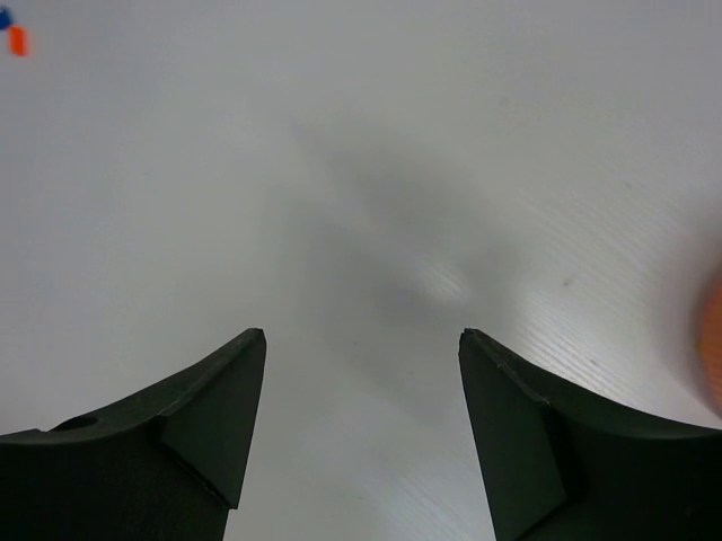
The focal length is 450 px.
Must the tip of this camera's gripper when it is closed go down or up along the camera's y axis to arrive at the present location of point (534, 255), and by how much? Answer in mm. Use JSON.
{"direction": "up", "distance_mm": 36}

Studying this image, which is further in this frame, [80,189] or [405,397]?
[80,189]

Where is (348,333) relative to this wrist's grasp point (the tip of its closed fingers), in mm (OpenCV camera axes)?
(-13, 22, 189)

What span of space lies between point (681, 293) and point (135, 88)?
1.494 feet

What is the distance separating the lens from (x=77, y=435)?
65 millimetres

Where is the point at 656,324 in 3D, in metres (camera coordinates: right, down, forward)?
(0.189, 0.032, 0.289)

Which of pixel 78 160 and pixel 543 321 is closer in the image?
pixel 543 321

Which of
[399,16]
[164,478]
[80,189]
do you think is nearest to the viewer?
[164,478]

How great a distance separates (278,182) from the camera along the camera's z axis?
0.353 meters

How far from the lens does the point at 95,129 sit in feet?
1.294

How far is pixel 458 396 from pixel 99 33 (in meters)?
0.439

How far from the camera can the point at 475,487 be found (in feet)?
1.033

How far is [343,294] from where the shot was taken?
1.113 ft

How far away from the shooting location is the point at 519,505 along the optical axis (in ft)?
0.310

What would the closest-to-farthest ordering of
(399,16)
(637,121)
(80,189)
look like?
(637,121)
(399,16)
(80,189)

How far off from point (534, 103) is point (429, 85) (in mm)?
76

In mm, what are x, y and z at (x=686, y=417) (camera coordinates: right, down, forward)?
(206, 92, 285)

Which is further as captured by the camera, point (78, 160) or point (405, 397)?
point (78, 160)

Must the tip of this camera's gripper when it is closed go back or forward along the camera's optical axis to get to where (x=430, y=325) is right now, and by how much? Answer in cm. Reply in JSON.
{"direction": "forward", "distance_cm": 17.5}

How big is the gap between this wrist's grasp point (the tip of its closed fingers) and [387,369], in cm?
18.9

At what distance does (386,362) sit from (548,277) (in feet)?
0.427

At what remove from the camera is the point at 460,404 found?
0.318 metres

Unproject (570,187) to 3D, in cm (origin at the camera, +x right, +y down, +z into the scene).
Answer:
(13.8, -6.1, 30.3)

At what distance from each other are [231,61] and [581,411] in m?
0.380

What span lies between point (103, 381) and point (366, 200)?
0.928 feet

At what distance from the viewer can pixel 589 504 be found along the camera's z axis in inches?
2.60

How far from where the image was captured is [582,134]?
301 millimetres
